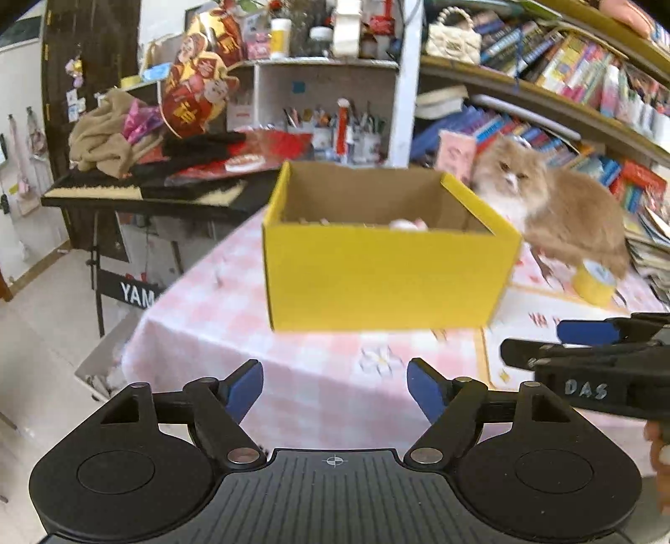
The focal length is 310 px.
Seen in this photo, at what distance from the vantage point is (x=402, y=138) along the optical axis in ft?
2.170

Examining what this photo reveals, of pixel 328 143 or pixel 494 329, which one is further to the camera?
pixel 328 143

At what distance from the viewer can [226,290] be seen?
35.4cm

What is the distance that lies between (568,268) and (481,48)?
1.775ft

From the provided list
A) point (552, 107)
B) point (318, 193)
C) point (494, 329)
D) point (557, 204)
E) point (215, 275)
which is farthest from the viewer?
point (552, 107)

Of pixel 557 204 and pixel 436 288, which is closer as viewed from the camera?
pixel 436 288

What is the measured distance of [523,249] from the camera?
506 mm

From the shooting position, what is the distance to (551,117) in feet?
1.976

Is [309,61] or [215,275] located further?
[309,61]

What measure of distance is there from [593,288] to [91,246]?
4.939 feet

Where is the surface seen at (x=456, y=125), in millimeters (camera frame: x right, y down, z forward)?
(302, -413, 672)

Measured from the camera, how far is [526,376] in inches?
10.62

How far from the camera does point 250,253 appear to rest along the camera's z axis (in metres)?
0.425

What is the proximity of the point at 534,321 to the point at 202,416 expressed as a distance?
394mm

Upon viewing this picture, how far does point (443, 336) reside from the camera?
315 millimetres

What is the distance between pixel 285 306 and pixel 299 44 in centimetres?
79.8

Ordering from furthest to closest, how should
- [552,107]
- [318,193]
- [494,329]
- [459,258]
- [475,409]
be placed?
[552,107] > [318,193] > [494,329] > [459,258] > [475,409]

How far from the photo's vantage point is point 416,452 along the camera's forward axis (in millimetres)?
61

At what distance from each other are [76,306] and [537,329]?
1.992 metres

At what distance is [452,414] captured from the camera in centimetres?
7.6

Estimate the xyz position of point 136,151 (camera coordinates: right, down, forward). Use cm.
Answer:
(-60.0, -41.1, 73.0)

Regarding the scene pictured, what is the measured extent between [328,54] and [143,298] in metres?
0.974

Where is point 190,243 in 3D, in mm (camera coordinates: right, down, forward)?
(-559, -173, 1097)
